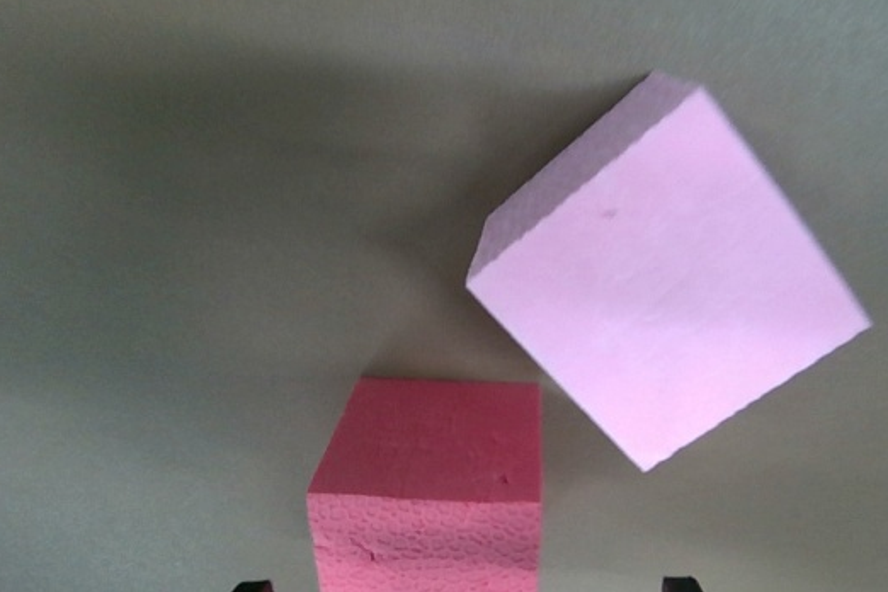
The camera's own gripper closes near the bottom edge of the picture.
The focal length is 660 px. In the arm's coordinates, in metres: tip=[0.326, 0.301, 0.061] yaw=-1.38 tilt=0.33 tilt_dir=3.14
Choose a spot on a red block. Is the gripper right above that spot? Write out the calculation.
Red block: pixel (427, 521)
Going straight down, the gripper lands at: (472, 568)
Gap right in the image ~ -0.010 m
Gap up in the image ~ 0.015 m
Image right, in the arm's axes = (cos(yaw), sin(yaw)) = (cos(-1.38), sin(-1.38)) = (0.190, -0.982)
Image up, in the arm's axes = (-sin(yaw), cos(yaw)) = (0.982, 0.190)
Move = gap right * image right + gap up * image up = -0.010 * (0.190, -0.982) + 0.015 * (0.982, 0.190) = (0.013, 0.013) m
Target = tip + move = (0.326, 0.301) + (0.013, 0.013) = (0.339, 0.314) m
Length of the move = sqrt(0.013**2 + 0.013**2) = 0.018 m
Lined up (within 0.02 m)? 0.018 < 0.02, so yes
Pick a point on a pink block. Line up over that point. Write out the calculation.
Pink block: pixel (671, 291)
Going straight down, the gripper lands at: (472, 568)
Gap right in the image ~ 0.043 m
Gap up in the image ~ 0.077 m
Image right, in the arm's axes = (cos(yaw), sin(yaw)) = (cos(-1.38), sin(-1.38)) = (0.190, -0.982)
Image up, in the arm's axes = (-sin(yaw), cos(yaw)) = (0.982, 0.190)
Move = gap right * image right + gap up * image up = 0.043 * (0.190, -0.982) + 0.077 * (0.982, 0.190) = (0.084, -0.028) m
Target = tip + move = (0.326, 0.301) + (0.084, -0.028) = (0.410, 0.273) m
Length of the move = sqrt(0.084**2 + (-0.028)**2) = 0.089 m
Lined up already (within 0.02 m)? 0.089 >= 0.02, so no
